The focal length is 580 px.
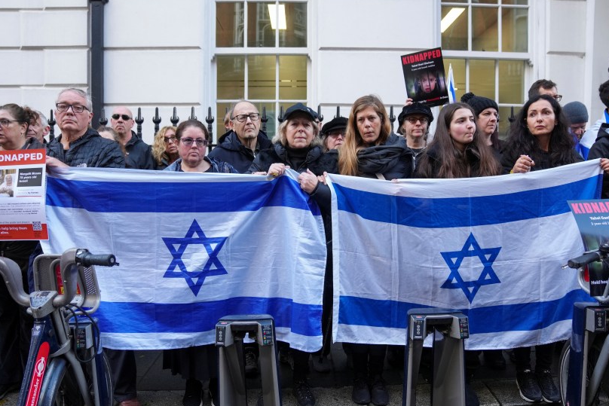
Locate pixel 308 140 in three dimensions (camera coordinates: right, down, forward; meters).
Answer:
(0.03, -0.47, 4.33)

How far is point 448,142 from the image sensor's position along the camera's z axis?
425 cm

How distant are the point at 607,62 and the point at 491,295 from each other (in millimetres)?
5763

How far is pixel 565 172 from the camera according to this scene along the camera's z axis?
160 inches

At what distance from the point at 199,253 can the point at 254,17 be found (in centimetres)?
536

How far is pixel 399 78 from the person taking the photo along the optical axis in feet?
26.0

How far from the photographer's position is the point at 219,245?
3.96 m

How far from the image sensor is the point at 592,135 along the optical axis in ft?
17.1

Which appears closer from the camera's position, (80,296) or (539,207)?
(80,296)

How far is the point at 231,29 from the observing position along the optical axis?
8.34 m

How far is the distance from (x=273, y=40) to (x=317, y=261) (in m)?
5.24

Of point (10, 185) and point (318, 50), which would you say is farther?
point (318, 50)

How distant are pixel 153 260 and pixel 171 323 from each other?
451 millimetres

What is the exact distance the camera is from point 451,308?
3.97m

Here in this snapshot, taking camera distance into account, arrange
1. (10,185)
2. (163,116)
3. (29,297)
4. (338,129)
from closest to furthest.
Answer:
(29,297), (10,185), (338,129), (163,116)

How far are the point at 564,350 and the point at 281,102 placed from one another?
5714 millimetres

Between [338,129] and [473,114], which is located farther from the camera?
[338,129]

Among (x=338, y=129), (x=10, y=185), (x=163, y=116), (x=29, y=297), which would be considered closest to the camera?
(x=29, y=297)

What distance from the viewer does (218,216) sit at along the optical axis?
13.0ft

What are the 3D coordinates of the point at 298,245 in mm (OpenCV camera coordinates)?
(-39, 289, 3937)

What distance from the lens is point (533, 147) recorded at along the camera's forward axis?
446cm

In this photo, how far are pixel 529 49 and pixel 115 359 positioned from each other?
23.8 ft

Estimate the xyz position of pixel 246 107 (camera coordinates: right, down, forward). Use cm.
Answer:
(-52, -85, 513)
